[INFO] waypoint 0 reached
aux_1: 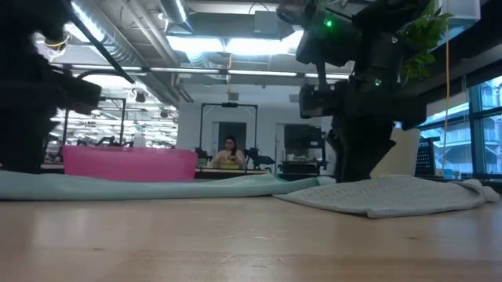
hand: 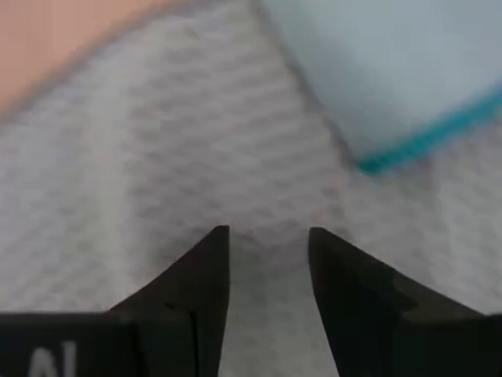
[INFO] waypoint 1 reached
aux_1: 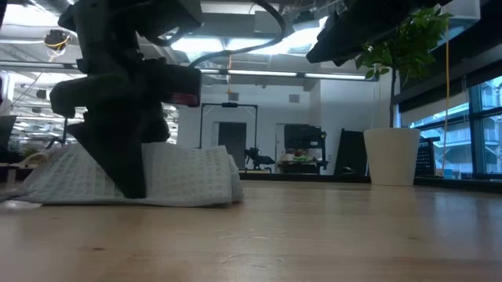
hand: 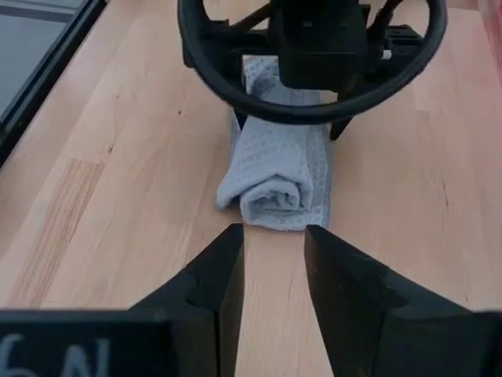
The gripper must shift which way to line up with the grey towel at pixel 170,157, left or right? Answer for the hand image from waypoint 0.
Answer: That's left.
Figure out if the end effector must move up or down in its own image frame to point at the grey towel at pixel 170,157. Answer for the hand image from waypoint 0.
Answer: The answer is up.
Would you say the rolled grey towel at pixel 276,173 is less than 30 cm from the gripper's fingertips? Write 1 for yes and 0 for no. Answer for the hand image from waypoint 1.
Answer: 1
